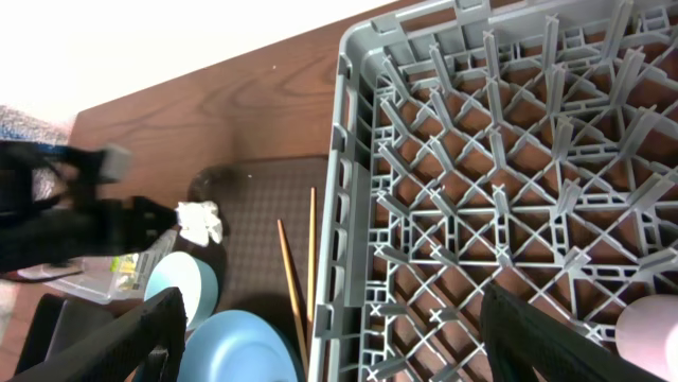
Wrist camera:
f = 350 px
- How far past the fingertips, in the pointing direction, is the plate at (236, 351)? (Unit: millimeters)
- 253 mm
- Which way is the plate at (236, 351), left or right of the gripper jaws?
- left
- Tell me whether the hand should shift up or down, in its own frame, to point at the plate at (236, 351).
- down
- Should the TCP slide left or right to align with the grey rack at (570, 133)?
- right
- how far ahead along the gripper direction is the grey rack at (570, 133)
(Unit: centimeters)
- 20.8 cm
